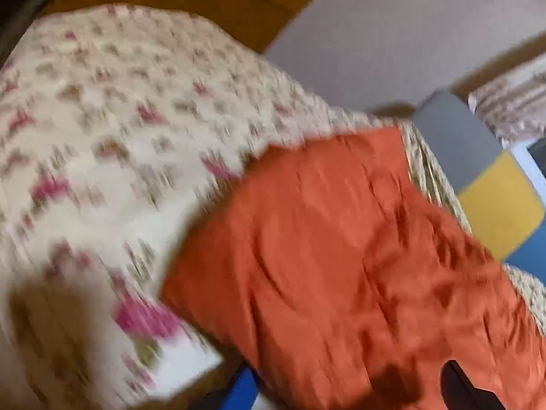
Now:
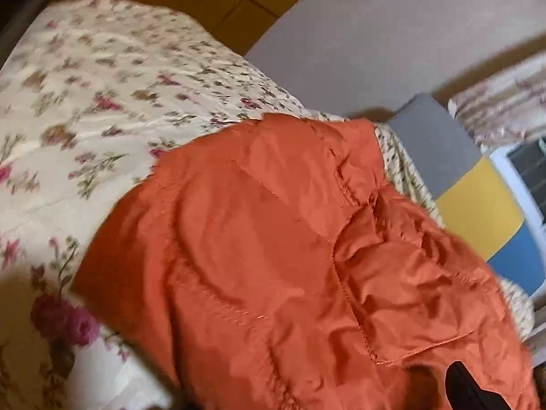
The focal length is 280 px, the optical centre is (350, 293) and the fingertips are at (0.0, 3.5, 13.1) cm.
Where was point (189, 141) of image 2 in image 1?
[236, 153]
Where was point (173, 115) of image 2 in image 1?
[215, 126]
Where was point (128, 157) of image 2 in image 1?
[185, 170]
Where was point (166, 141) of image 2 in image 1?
[214, 152]
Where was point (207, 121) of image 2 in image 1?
[247, 130]
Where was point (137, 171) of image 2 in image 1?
[196, 183]
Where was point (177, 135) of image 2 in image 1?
[223, 148]
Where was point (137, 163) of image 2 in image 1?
[194, 176]
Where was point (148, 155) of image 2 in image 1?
[202, 168]
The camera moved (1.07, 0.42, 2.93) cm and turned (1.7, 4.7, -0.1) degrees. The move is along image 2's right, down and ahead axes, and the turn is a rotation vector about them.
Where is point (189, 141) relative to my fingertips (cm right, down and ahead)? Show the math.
Match in image 1: (236, 153)
Lens distortion: too large to triangulate
Estimated depth ≈ 16.8 cm
Right of the camera ≈ -12.6 cm
Down from the camera ≈ -12.0 cm
From the fingertips = (right, down, depth) - fingertips = (-12.6, -12.0, 16.8) - (0.0, 3.5, 13.1) = (-12.6, -15.5, 3.7) cm
Would the fingertips close on that exact spot? no
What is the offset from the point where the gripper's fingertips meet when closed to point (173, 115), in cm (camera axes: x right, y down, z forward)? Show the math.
Match in image 1: (215, 126)
Lens distortion: too large to triangulate
Estimated depth ≈ 16.7 cm
Right of the camera ≈ -15.2 cm
Down from the camera ≈ -15.3 cm
From the fingertips = (right, down, depth) - fingertips = (-15.2, -15.3, 16.7) - (0.0, 3.5, 13.1) = (-15.2, -18.8, 3.6) cm
Would the fingertips close on that exact spot? no
